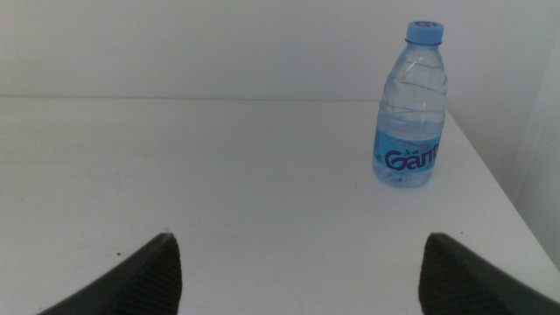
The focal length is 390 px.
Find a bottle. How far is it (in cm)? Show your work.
Pixel: (411, 116)
Endpoints: (399, 187), (427, 22)
Apparent size = sqrt((427 - 399)**2 + (187 - 22)**2) = 167 px
Physical size ~ 16.6 cm
Distance from the camera = focal length * physical size / apparent size = 390 * 16.6 / 167 = 38.8 cm
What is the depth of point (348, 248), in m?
0.353
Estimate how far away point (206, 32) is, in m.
0.584
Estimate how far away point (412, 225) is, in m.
0.379
